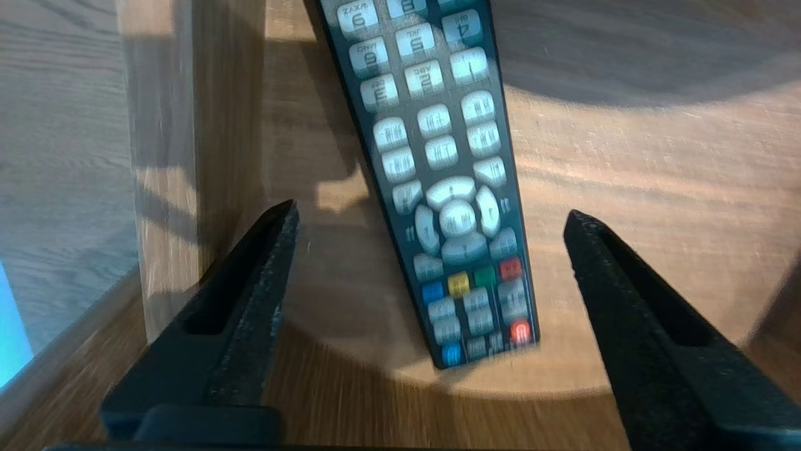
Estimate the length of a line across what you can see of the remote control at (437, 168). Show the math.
Actual size ≈ 5.0 cm
Edge pixels: (376, 186), (511, 148)
Apparent size = √((511 − 376)² + (186 − 148)²) = 140 px
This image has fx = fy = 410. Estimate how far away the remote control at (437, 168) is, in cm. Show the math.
Depth = focal length × actual size / apparent size = 410 × 5.0 / 140 = 14.6 cm
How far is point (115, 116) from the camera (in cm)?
59.2
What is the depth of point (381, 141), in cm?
13.8
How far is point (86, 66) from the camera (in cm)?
56.7
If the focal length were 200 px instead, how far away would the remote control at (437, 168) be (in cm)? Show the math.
Depth = focal length × actual size / apparent size = 200 × 5.0 / 140 = 7.1 cm
